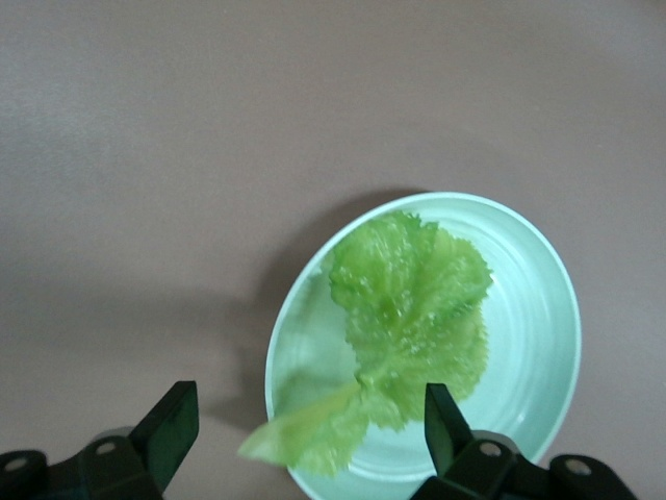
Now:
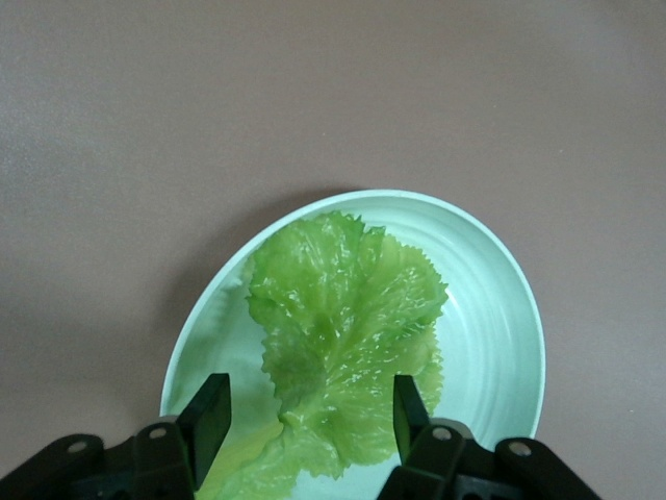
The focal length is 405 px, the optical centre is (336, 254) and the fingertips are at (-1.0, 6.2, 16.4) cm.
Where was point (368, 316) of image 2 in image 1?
[425, 298]
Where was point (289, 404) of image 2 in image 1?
[366, 368]
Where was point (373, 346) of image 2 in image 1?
[428, 323]
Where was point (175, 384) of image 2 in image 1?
[279, 352]
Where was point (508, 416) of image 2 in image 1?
[546, 384]
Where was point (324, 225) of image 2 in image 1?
[389, 223]
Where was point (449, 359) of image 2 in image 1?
[493, 335]
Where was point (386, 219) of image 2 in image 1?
[440, 215]
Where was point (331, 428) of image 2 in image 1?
[393, 390]
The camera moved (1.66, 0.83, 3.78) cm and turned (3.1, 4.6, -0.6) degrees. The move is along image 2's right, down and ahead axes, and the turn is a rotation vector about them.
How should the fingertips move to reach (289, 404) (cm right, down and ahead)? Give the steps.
Match in image 1: (366, 368)
Lens distortion: small
With the camera's turn undone = (366, 368) rotated by (-3.1, -4.6, 0.6) degrees = (332, 392)
Parallax in x = 332 - 289 = 43 px
Pixels from centre = 332 - 336 = -4 px
Depth = (focal length · move right - pixels from centre · move ahead) / parallax = (405 · 1.66 - (-4) · 3.78) / 43 = (672.3 - (-15.12)) / 43 = 687.42 / 43 = 16.0 cm
Right of the camera = (x - centre x) · depth / focal length = (289 - 336) · 16.0 / 405 = -1.9 cm
Down from the camera = (y - centre y) · depth / focal length = (404 - 254) · 16.0 / 405 = 5.9 cm
From the fingertips = (right, down, depth) - fingertips = (-1.9, 5.9, 16.0) - (-1.0, 6.2, 16.4) = (-0.9, -0.3, -0.4) cm
Between the fingers? yes
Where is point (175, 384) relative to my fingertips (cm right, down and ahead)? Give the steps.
Match in image 1: (279, 352)
Lens distortion: small
With the camera's turn undone = (279, 352) rotated by (-3.1, -4.6, 0.6) degrees = (243, 376)
Parallax in x = 243 - 175 = 68 px
Pixels from centre = 243 - 336 = -93 px
Depth = (focal length · move right - pixels from centre · move ahead) / parallax = (405 · 1.66 - (-93) · 3.78) / 68 = (672.3 - (-351.54)) / 68 = 1023.84 / 68 = 15.1 cm
Right of the camera = (x - centre x) · depth / focal length = (175 - 336) · 15.1 / 405 = -6.0 cm
Down from the camera = (y - centre y) · depth / focal length = (384 - 254) · 15.1 / 405 = 4.8 cm
From the fingertips = (right, down, depth) - fingertips = (-6.0, 4.8, 15.1) - (-1.0, 6.2, 16.4) = (-5.0, -1.4, -1.3) cm
Between the fingers? maybe
